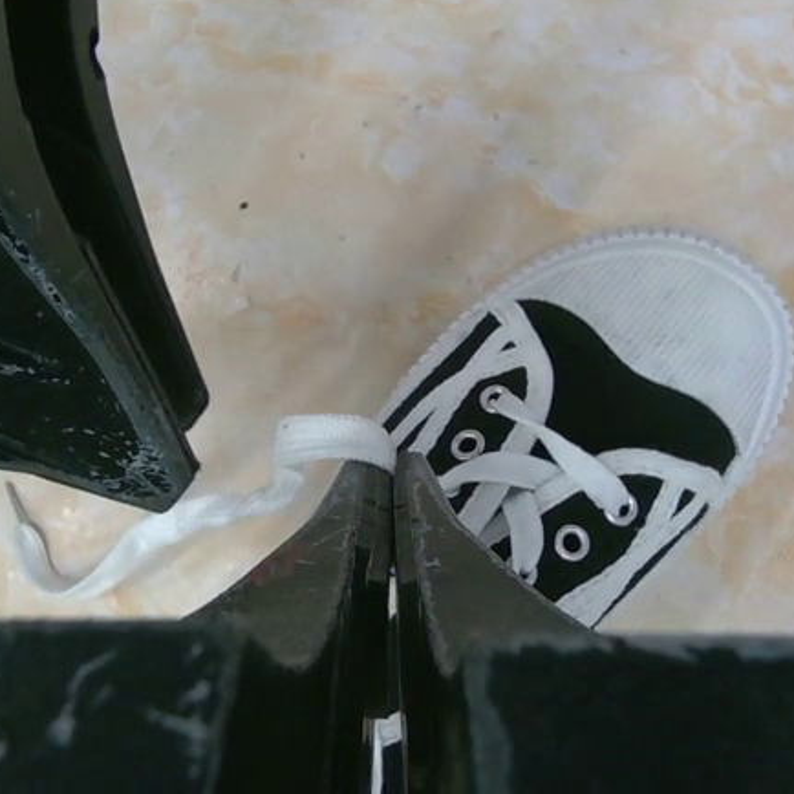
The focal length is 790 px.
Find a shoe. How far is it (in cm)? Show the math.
Pixel: (586, 405)
Endpoints: (503, 284), (718, 511)
Size in pixels = √((718 - 503)² + (511 - 284)²) = 313 px
True size ≈ 8.5 cm
Distance from the camera = focal length · true size / size in pixels = 790 · 8.5 / 313 = 21.5 cm
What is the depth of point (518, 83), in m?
0.28
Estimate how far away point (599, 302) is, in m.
0.22
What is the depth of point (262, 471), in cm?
26.9
